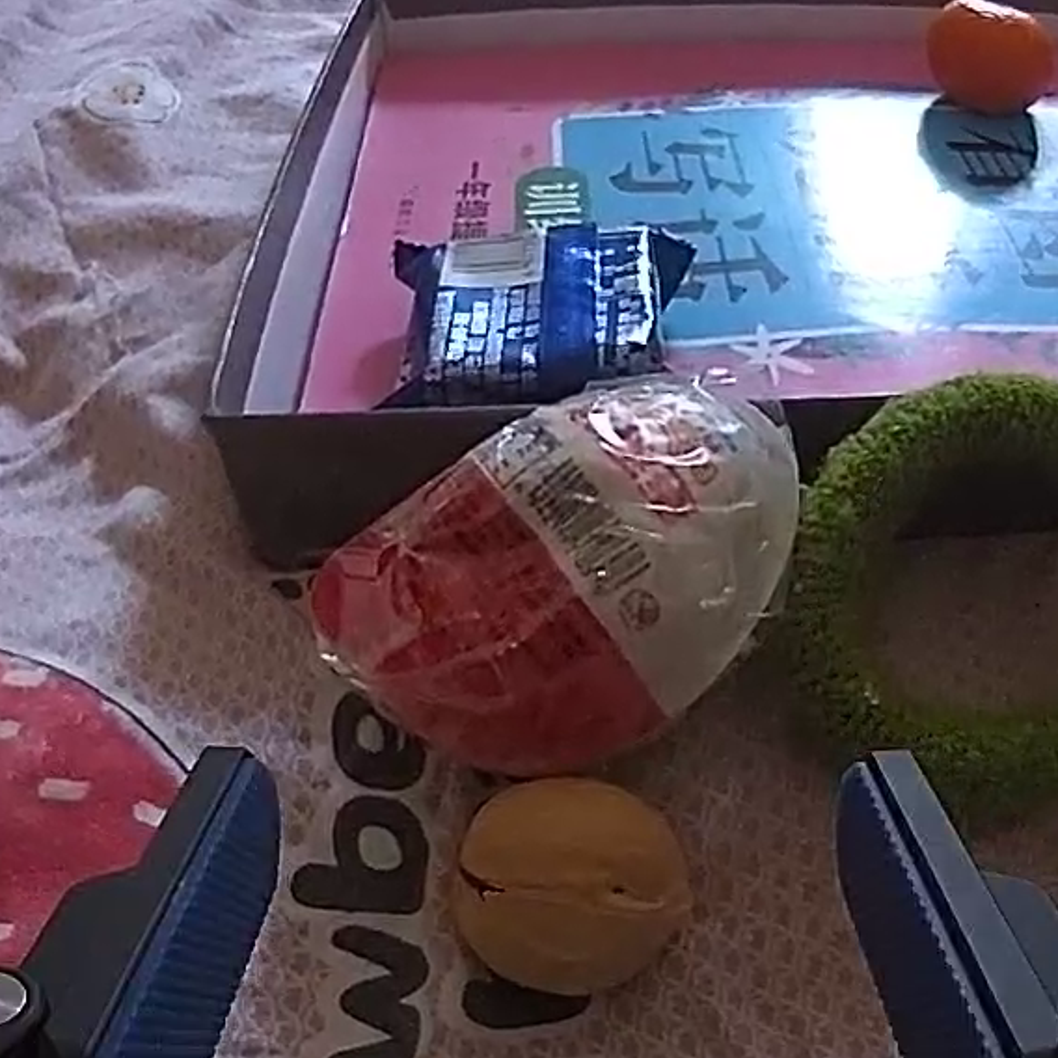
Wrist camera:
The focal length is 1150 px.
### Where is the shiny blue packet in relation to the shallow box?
Inside the box

### the walnut at 572,883 how wide
3.5 cm.

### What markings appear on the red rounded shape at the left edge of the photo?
Small white rectangular marks

### camera to the blue snack packet at 539,302 distance pls
22.9 cm.

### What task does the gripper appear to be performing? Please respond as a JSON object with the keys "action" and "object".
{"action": "approaching to grasp", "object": "walnut"}

### How long is the large red-and-white surprise egg at 559,587 at its longest point?
7.4 cm.

